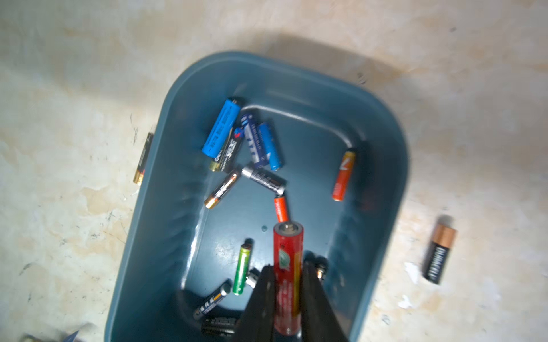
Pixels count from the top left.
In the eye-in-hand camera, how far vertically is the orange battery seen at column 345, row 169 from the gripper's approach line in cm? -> up by 1.0 cm
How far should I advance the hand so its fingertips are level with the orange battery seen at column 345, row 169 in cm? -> approximately 9.3 cm
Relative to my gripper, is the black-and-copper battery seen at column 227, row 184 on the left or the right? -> left
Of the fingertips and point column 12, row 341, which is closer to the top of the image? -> the fingertips
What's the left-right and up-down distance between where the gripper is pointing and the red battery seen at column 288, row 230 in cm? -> left by 0.1 cm, up by 3.0 cm
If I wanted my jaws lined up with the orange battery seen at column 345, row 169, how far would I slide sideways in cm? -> right by 5.5 cm
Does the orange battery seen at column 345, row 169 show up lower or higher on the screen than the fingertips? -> higher
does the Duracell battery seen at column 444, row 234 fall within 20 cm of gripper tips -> yes
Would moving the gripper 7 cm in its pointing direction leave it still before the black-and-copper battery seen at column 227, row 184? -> yes
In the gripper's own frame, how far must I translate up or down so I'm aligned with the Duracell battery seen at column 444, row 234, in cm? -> down by 3.4 cm
